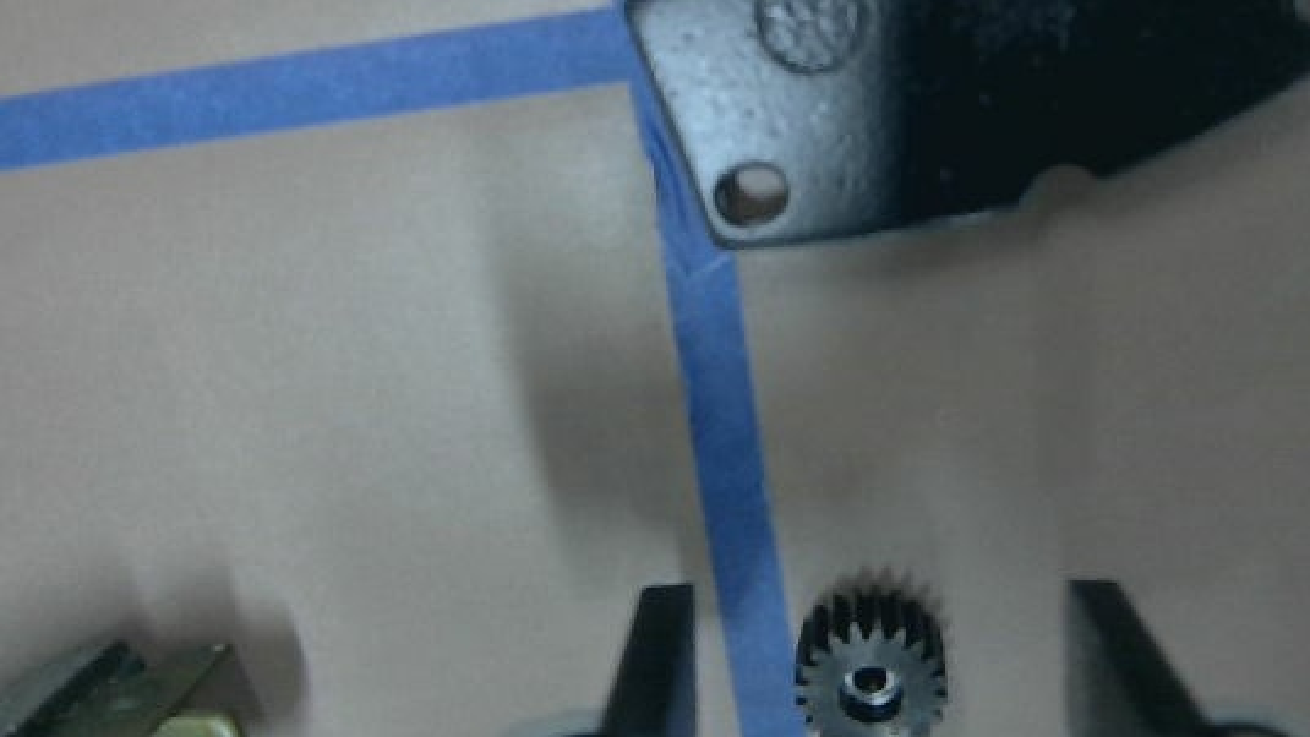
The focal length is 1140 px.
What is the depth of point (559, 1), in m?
0.151
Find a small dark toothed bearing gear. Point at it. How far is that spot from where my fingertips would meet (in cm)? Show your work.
Where the fingertips would meet: at (878, 644), depth: about 16.0 cm
Small dark toothed bearing gear: at (868, 654), depth: about 16.1 cm
Ahead = object depth - fingertip depth = 16.1 - 16.0 = 0.1 cm
Right of the fingertips: about -0.1 cm
Down from the fingertips: about 0.2 cm
Total distance = sqrt(ahead^2 + right^2 + down^2) = sqrt(0.1^2 + (-0.1)^2 + 0.2^2) = 0.2 cm
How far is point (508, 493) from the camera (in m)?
0.167
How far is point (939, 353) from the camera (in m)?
0.160
